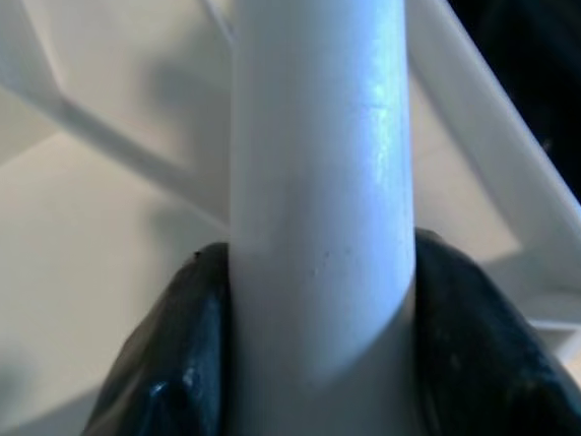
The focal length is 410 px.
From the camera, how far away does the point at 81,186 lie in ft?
0.487

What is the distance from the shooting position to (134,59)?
0.508 feet

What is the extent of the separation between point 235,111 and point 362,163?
0.028m

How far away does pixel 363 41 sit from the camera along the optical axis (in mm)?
77

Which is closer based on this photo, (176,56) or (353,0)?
(353,0)

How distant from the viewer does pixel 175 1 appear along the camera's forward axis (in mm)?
153

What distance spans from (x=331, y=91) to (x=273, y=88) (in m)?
0.011

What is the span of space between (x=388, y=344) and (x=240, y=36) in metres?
0.065

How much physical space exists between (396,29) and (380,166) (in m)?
0.030

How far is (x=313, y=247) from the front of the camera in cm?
7.0

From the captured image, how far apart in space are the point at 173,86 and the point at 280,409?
12.1cm

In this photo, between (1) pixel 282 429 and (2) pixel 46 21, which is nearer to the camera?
(1) pixel 282 429

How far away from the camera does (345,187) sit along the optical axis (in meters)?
0.072

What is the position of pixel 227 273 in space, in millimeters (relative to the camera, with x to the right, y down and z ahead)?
(-12, 11, 78)

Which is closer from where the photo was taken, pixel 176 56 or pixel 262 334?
pixel 262 334

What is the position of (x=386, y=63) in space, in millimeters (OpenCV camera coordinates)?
(18, -30, 79)

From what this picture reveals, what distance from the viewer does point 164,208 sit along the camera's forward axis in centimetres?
14.2

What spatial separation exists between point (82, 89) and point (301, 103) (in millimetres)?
121

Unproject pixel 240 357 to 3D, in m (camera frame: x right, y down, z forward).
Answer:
(-0.009, 0.025, 0.073)

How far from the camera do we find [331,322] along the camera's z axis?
0.223ft

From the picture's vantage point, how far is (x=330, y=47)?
2.96 inches
